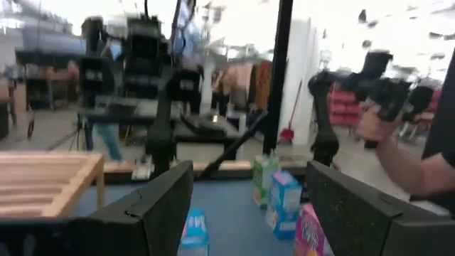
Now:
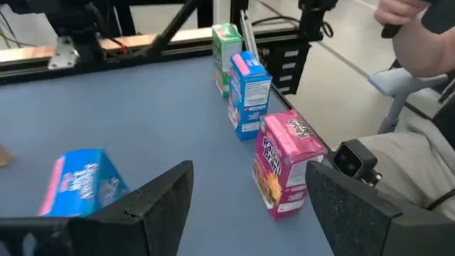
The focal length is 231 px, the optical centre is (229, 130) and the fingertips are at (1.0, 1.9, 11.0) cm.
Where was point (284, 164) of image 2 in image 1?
[319, 234]
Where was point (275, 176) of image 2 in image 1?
[313, 249]
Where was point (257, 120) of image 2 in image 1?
[291, 221]
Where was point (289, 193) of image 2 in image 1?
out of view
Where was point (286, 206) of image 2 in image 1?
out of view
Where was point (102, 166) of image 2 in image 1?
[204, 227]
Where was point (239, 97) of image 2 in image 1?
[278, 201]
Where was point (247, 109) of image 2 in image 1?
[284, 209]
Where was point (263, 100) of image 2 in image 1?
[296, 204]
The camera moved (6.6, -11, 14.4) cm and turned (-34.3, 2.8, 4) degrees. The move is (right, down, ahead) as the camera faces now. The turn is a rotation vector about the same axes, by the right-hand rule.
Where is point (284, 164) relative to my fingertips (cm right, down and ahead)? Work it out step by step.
Same point in image 1: (319, 234)
Lens distortion: small
Without the rotation = (319, 234) rotated by (34.3, -2.8, -4) degrees = (302, 83)
Disparity in y = 83 − 164 = -81 px
Pixels from centre = 83 − 130 = -47 px
Depth = (focal length × move down − pixels from centre × move ahead) / disparity = (231 × (-11) − (-47) × 14.4) / (-81) = (-2541 − (-676.8)) / (-81) = -1864.2 / (-81) = 23.0 cm
Right of the camera = (x − centre x) × depth / focal length = (284 − 229) × 23.0 / 231 = 5.5 cm
Down from the camera = (y − centre y) × depth / focal length = (164 − 130) × 23.0 / 231 = 3.4 cm
Offset = (right, down, depth) − fingertips = (5.5, 3.4, 23.0) − (1.0, 1.9, 11.0) = (4.5, 1.5, 12.0) cm
If I closed now, would that point be between the fingertips? no
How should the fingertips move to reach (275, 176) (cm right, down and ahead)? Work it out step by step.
Same point in image 1: (313, 249)
Lens distortion: small
Without the rotation = (313, 249) rotated by (34.3, -2.8, -4) degrees = (295, 96)
Disparity in y = 96 − 176 = -80 px
Pixels from centre = 96 − 130 = -34 px
Depth = (focal length × move down − pixels from centre × move ahead) / disparity = (231 × (-11) − (-34) × 14.4) / (-80) = (-2541 − (-489.6)) / (-80) = -2051.4 / (-80) = 25.6 cm
Right of the camera = (x − centre x) × depth / focal length = (275 − 229) × 25.6 / 231 = 5.1 cm
Down from the camera = (y − centre y) × depth / focal length = (176 − 130) × 25.6 / 231 = 5.1 cm
Offset = (right, down, depth) − fingertips = (5.1, 5.1, 25.6) − (1.0, 1.9, 11.0) = (4.1, 3.2, 14.6) cm
If I closed now, would that point be between the fingertips? no
